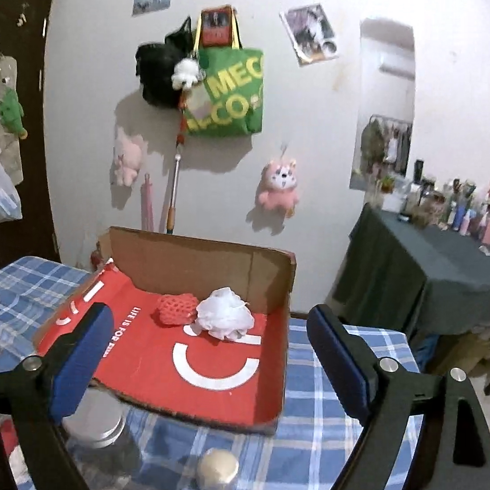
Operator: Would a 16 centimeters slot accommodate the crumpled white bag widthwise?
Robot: Yes
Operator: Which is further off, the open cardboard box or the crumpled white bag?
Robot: The open cardboard box
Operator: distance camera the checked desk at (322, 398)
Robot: 32.7 centimeters
